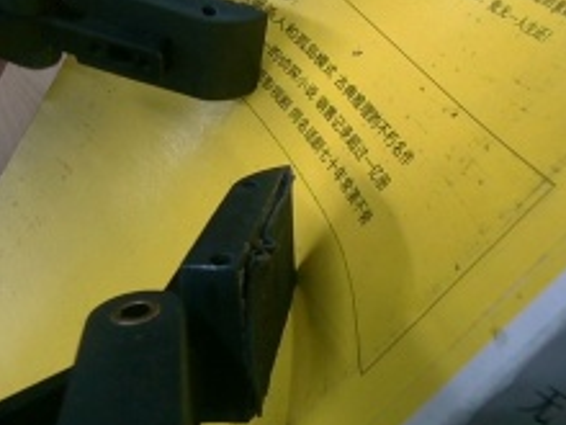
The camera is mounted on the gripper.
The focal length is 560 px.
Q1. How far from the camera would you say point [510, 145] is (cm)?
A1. 9.3cm

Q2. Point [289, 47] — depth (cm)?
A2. 13.2cm

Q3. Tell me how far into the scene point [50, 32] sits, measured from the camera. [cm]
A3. 12.5cm

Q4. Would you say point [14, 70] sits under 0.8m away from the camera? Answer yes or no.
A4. yes

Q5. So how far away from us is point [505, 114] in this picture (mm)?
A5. 96mm

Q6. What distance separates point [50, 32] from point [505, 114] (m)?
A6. 0.096m

